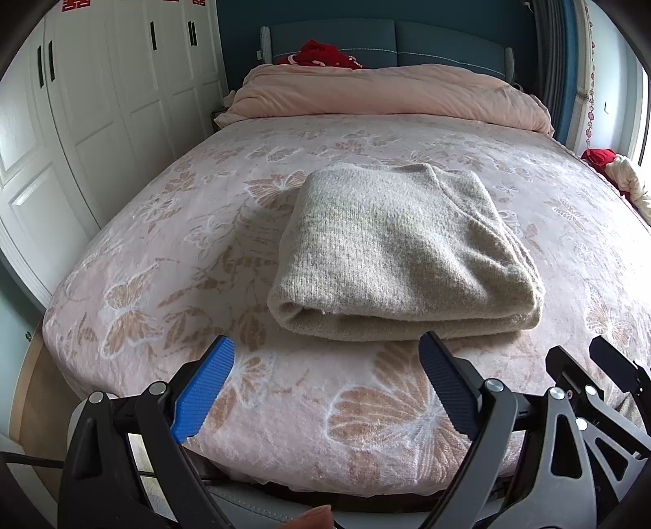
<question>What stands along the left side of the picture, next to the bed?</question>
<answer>It is a row of white wardrobe doors with dark handles.</answer>
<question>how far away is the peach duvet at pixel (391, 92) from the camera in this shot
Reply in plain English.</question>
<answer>From the look of it, the peach duvet at pixel (391, 92) is 0.790 m from the camera.</answer>
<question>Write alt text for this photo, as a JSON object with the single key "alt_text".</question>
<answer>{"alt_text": "Two black gripper arms with blue pads in front of a bed with pale floral bedding, a folded cream knit item on top and white wardrobes to the left."}</answer>
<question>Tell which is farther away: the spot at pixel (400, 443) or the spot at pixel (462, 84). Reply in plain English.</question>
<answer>Checking the spot at pixel (400, 443) against the spot at pixel (462, 84), the farther from the camera turns out to be the spot at pixel (462, 84).</answer>
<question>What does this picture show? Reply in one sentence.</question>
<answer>It shows a bedroom seen from a gripper's camera, with a folded knit item lying on a large bed beside a row of white wardrobes.</answer>
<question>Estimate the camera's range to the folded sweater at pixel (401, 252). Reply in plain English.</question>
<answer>The folded sweater at pixel (401, 252) has a depth from the camera of 0.184 m.</answer>
